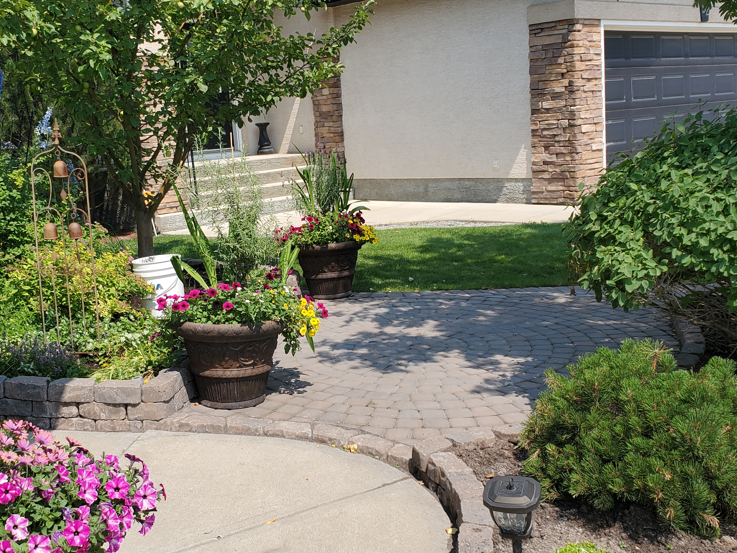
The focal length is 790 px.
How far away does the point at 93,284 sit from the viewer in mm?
5920

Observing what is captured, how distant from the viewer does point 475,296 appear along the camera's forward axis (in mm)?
7732

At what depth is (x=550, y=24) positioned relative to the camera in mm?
12318

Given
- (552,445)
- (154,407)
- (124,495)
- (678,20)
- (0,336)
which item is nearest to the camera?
(124,495)

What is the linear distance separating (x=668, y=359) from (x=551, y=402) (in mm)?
639

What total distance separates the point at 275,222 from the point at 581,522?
4290mm

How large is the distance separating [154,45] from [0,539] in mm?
11595

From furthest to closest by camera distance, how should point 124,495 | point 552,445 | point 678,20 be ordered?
1. point 678,20
2. point 552,445
3. point 124,495

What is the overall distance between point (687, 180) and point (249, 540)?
2895 millimetres

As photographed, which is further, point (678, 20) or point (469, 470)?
point (678, 20)

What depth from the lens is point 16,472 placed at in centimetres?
244

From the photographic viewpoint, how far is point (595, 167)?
1264cm

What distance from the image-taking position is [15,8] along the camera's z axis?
5589 millimetres

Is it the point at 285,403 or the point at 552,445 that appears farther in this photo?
the point at 285,403

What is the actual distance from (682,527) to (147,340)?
12.0 feet

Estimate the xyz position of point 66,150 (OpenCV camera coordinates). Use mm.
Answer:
(-2077, -865, 5413)

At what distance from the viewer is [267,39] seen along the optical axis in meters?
9.93

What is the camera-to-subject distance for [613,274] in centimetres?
423

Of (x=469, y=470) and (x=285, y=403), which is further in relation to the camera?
(x=285, y=403)

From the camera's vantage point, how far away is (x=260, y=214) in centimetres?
656

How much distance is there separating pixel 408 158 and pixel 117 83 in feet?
28.5

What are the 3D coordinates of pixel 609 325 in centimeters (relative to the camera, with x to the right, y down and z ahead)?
(196, 40, 642)

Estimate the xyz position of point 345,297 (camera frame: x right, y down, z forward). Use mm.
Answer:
(-227, 208, 7879)
